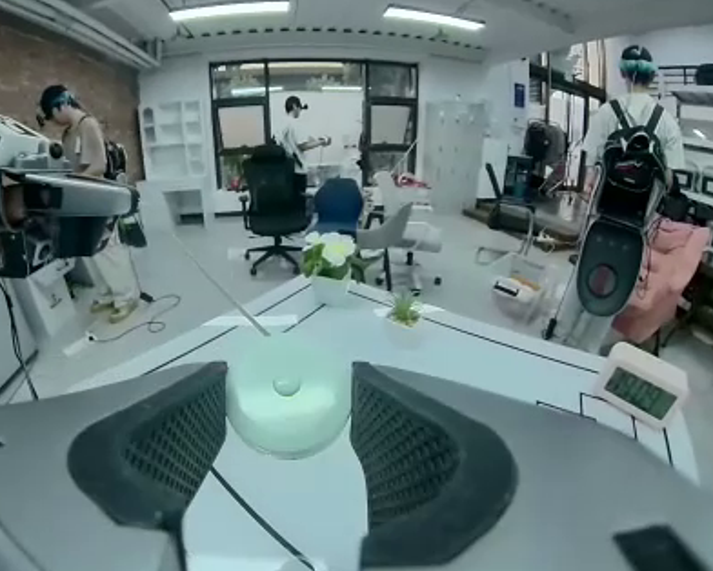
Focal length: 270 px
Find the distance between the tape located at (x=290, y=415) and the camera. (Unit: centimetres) 10.9 centimetres
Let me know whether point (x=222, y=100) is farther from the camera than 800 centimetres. no
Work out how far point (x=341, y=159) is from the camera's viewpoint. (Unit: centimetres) 410.5 centimetres
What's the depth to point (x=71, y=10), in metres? 0.720 metres
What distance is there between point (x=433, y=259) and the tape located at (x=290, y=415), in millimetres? 2848 millimetres
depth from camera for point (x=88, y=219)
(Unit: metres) 0.180 metres
